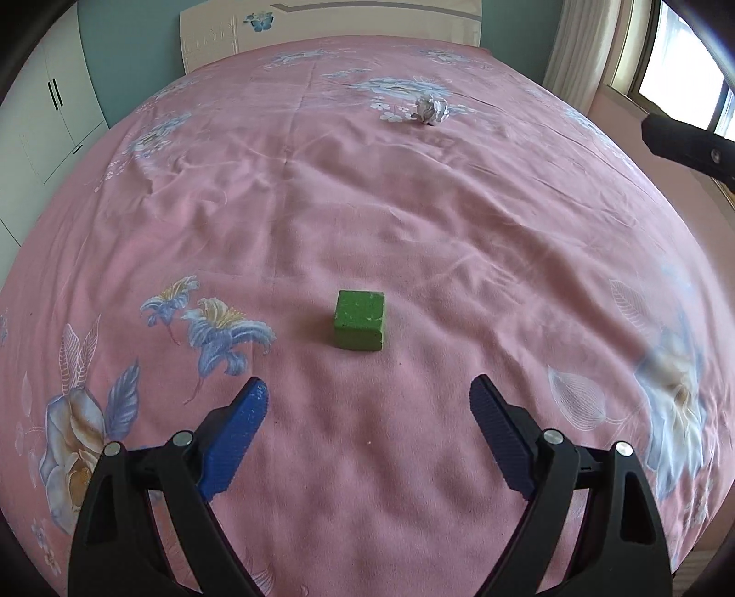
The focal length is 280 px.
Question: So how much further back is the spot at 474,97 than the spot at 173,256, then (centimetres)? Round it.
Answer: 25 cm

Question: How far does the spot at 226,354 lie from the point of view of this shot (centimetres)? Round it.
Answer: 18 cm

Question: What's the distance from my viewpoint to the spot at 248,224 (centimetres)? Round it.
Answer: 25 cm

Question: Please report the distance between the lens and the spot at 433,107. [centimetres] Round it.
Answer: 32 cm

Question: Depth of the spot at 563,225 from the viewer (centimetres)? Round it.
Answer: 25 cm

